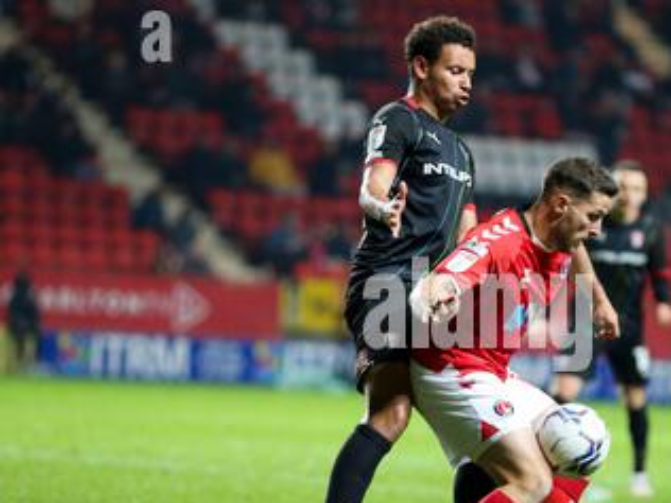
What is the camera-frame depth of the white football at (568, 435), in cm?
1212.5
